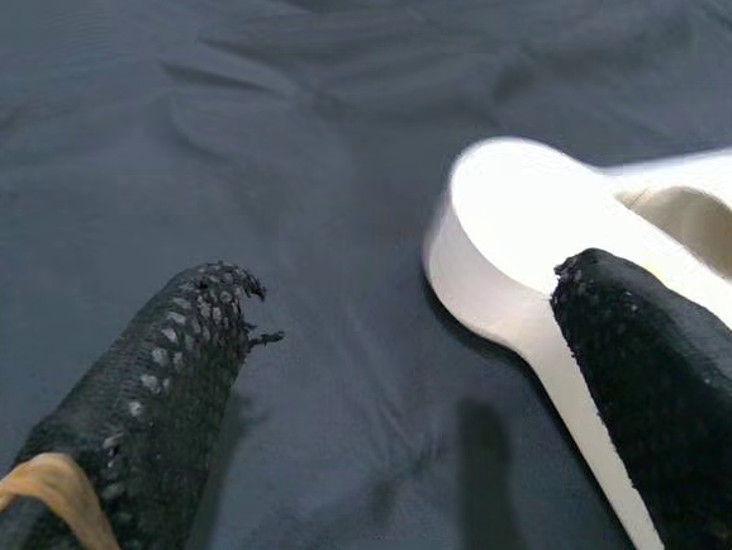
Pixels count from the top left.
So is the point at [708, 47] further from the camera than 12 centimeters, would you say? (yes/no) yes
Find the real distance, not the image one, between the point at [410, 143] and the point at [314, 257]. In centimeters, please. 6.6 centimeters
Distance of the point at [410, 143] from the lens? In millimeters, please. 207 millimeters
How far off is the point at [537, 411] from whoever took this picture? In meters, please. 0.164 meters
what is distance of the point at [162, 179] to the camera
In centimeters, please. 19.0 centimeters
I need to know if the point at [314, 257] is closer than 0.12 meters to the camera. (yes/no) no
